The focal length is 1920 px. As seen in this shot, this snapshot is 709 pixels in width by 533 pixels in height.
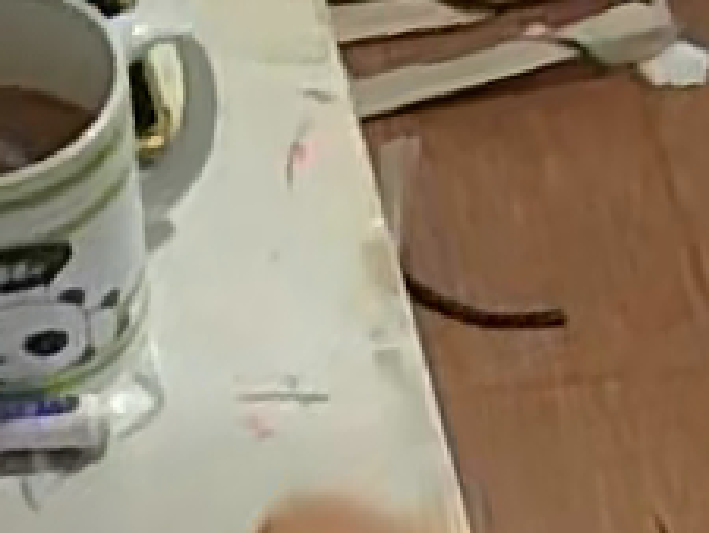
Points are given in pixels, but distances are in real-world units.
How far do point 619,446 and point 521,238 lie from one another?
0.243 metres

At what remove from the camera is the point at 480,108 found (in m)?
1.909

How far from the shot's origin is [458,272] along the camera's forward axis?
5.790ft

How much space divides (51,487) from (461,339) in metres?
1.195

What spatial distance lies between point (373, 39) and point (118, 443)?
1437 millimetres

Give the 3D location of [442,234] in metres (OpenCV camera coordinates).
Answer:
(0.081, -0.029, 1.781)

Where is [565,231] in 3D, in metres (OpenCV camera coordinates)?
(0.198, -0.032, 1.809)

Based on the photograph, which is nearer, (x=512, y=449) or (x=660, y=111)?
(x=512, y=449)

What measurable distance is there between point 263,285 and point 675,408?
1.146m

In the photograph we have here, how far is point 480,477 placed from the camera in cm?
162.4

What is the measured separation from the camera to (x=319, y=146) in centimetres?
62.2

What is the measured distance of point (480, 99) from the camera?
1916 millimetres

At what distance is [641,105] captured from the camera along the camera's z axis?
6.266 feet

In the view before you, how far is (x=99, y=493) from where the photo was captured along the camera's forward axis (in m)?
0.535

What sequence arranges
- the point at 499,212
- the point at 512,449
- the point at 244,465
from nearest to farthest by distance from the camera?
the point at 244,465, the point at 512,449, the point at 499,212

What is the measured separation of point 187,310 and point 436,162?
4.269 ft

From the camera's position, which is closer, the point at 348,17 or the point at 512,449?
the point at 512,449

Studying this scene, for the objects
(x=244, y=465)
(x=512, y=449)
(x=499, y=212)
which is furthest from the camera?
(x=499, y=212)

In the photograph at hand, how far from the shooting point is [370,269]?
1.930ft

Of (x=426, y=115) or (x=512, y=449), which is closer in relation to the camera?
(x=512, y=449)

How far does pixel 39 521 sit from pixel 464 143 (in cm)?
136.3

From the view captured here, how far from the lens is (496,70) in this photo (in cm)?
193.6

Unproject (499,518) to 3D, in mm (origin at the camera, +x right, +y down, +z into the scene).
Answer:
(122, 212, 1608)
